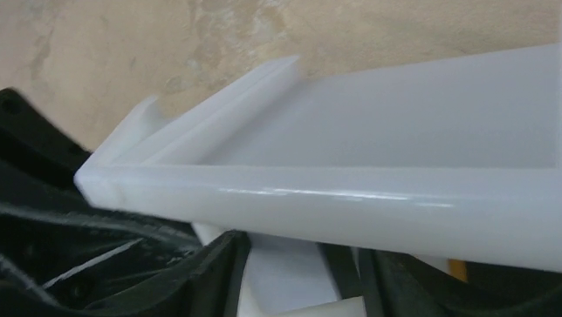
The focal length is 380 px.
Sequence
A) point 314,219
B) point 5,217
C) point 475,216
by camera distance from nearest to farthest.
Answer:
1. point 475,216
2. point 314,219
3. point 5,217

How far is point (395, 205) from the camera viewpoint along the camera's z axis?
2.91 inches

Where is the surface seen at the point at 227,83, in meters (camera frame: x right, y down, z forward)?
(-0.034, -0.049, 0.248)

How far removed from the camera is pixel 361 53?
0.618 ft

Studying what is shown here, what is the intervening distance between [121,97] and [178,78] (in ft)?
0.252

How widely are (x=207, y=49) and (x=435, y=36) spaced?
156mm

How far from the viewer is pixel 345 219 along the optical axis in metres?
0.082

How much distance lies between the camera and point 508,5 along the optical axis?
14.7 cm

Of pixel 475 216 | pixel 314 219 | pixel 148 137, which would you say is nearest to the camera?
pixel 475 216

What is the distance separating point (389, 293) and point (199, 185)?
58mm

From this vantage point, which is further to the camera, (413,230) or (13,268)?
(13,268)

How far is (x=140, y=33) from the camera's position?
31.6 centimetres

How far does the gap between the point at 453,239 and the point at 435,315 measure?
0.015 metres

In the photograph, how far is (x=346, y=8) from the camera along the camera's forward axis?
0.195m

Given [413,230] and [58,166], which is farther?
[58,166]

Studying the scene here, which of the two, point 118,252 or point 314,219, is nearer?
point 314,219

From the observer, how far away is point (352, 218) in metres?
0.081

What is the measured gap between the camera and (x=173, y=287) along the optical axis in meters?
0.085

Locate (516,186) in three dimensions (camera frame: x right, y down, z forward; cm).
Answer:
(4.1, 0.5, 6.3)

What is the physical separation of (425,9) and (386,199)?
130mm

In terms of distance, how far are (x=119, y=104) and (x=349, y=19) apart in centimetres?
22.2

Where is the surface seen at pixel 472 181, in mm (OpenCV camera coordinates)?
(35, 4, 67)

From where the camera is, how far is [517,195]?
62mm
